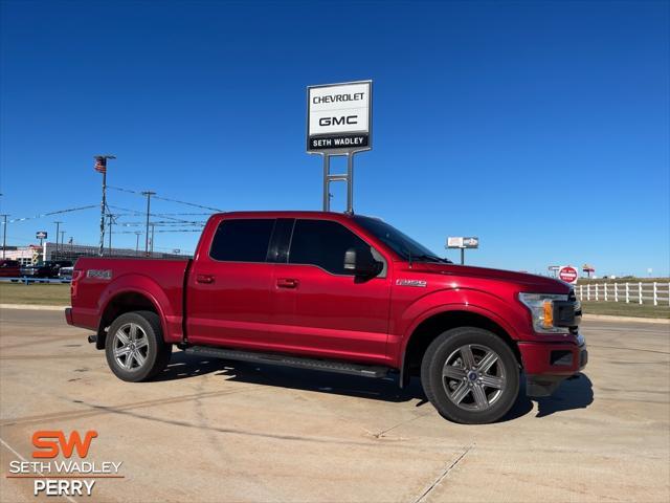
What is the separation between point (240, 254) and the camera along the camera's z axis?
20.6 ft

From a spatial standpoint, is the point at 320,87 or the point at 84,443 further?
the point at 320,87

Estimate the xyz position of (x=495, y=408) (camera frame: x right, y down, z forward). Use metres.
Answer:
(1.48, 1.44, 4.97)

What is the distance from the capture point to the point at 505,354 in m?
4.93

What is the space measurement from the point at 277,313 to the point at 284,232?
3.12ft

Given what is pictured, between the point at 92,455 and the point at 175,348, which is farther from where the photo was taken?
the point at 175,348

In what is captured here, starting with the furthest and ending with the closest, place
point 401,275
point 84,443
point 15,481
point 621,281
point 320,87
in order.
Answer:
point 621,281 > point 320,87 > point 401,275 > point 84,443 > point 15,481

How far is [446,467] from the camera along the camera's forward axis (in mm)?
3961

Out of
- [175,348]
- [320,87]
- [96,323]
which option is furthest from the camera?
[320,87]

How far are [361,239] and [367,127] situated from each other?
9.83m

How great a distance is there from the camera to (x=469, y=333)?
16.5 ft

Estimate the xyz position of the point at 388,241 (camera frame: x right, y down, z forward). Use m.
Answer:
(0.58, -0.11, 5.80)

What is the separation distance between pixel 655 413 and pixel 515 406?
4.73ft

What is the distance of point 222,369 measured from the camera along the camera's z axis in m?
7.69

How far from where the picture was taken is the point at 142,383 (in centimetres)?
662

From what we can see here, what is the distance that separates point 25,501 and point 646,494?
4010mm

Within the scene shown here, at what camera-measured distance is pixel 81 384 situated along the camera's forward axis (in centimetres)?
653

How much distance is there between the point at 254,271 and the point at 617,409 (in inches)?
166

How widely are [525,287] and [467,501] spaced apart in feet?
6.98

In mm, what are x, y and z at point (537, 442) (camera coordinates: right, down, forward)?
(1728, 1630, 4598)

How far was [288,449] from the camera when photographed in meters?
4.33

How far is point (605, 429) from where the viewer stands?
5.06 meters

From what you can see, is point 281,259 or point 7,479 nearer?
point 7,479
